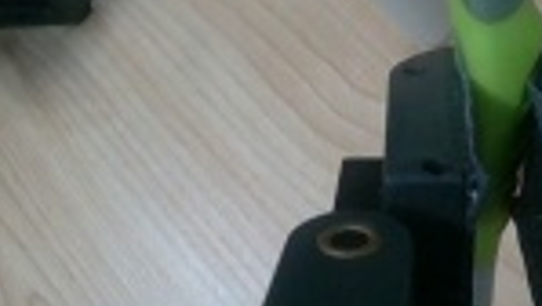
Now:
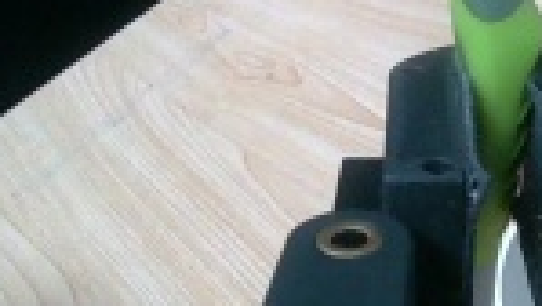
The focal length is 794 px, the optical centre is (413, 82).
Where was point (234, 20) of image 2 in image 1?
out of view
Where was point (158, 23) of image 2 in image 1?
out of view
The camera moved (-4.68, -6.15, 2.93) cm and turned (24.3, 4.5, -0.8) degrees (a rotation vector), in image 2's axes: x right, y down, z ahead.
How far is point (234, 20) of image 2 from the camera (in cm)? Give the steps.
Same point in image 1: out of view, so can't triangulate
Depth by eye ≈ 48.8 cm
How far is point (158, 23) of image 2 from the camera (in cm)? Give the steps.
Same point in image 1: out of view, so can't triangulate
Depth by eye ≈ 51.0 cm
